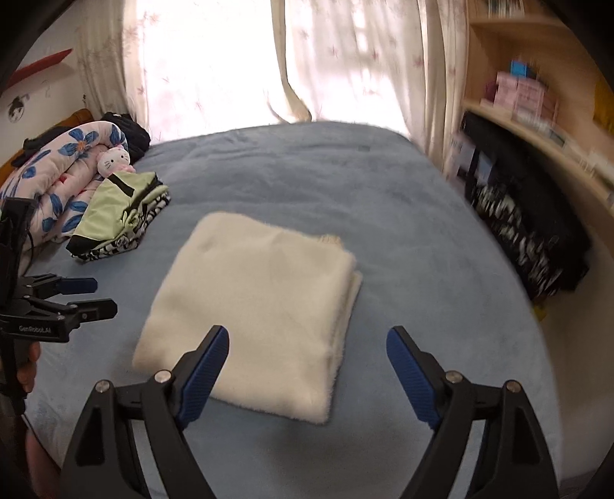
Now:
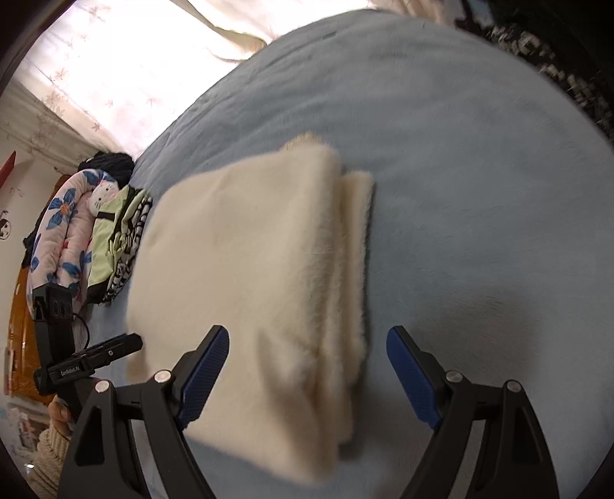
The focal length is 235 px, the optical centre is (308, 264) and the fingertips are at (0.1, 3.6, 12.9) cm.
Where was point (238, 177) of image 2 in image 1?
[286, 240]
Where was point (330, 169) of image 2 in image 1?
[351, 270]
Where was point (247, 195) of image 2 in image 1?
[295, 258]
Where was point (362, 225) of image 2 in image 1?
[352, 302]
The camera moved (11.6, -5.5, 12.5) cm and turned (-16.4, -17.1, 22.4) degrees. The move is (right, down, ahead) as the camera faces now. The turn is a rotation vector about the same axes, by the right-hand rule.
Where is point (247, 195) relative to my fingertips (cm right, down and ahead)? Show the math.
Same point in image 1: (295, 258)
Lens distortion: small
Corrected for the turn = (295, 258) rotated by (16.4, 17.1, -22.4) degrees = (351, 180)
Shift in x = 351 - 247 = 104 px
Pixels from centre = 351 - 308 = 43 px
Depth = (focal length * move right - pixels from centre * move ahead) / shift = (235 * 11.6 - 43 * 12.5) / 104 = (2726 - 537.5) / 104 = 2188.5 / 104 = 21.0 cm
Right of the camera: about -5.8 cm
Down from the camera: about -6.6 cm
From the fingertips = (right, down, depth) - fingertips = (-5.8, -6.6, 21.0) - (0.1, 3.6, 12.9) = (-5.9, -10.2, 8.1) cm
Is that point where the fingertips would close? no
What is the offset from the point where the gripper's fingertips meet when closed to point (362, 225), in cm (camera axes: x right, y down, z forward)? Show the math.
Same point in image 1: (352, 302)
Lens distortion: small
Corrected for the turn = (352, 302) rotated by (16.4, 17.1, -22.4) degrees = (430, 199)
Shift in x = 430 - 362 = 68 px
Pixels from centre = 430 - 308 = 122 px
Depth = (focal length * move right - pixels from centre * move ahead) / shift = (235 * 11.6 - 122 * 12.5) / 68 = (2726 - 1525) / 68 = 1201 / 68 = 17.7 cm
Right of the camera: about 4.2 cm
Down from the camera: about -3.1 cm
From the fingertips = (right, down, depth) - fingertips = (4.2, -3.1, 17.7) - (0.1, 3.6, 12.9) = (4.1, -6.7, 4.8) cm
Is that point where the fingertips would close? no
